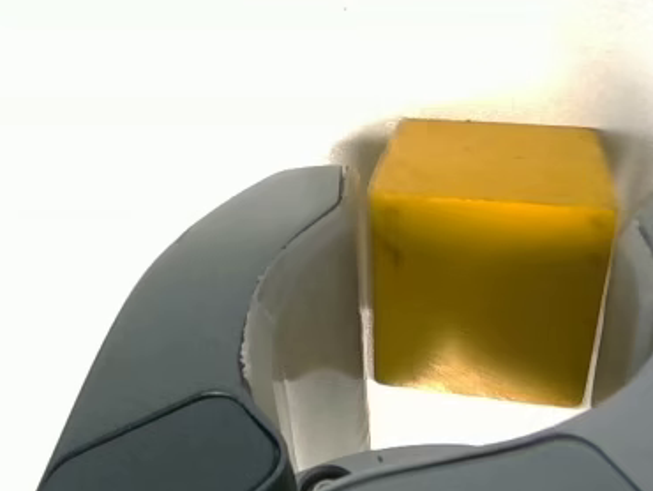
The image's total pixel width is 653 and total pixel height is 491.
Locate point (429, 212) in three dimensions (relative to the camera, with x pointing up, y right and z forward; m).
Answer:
(0.005, 0.017, 0.111)

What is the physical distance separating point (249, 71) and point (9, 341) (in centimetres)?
11.8

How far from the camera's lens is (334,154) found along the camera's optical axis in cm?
15.5

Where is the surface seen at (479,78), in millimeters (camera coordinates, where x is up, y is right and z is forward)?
(34, 31, 139)

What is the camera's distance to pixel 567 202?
0.11 metres

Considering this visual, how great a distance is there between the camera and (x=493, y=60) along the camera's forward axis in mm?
137

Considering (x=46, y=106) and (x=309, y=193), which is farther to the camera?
(x=46, y=106)

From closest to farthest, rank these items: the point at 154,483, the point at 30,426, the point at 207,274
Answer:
the point at 154,483
the point at 207,274
the point at 30,426

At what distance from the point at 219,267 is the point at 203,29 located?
0.254 feet

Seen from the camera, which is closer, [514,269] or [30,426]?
[514,269]

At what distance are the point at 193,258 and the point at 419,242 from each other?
0.04 metres

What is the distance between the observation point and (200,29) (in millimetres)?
149

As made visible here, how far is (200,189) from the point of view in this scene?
0.550 feet

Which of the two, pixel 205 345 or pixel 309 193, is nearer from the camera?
pixel 205 345

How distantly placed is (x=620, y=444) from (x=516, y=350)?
5.7 centimetres

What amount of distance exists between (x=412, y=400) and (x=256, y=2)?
0.11 meters

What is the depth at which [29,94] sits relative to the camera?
0.548ft

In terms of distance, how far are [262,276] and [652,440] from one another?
0.160 ft

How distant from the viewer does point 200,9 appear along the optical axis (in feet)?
0.48

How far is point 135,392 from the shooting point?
7.6 centimetres

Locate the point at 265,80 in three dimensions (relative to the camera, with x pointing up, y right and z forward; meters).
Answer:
(0.036, -0.013, 0.151)

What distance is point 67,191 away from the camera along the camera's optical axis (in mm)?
178

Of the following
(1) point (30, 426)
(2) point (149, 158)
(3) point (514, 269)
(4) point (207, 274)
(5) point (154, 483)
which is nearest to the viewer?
(5) point (154, 483)
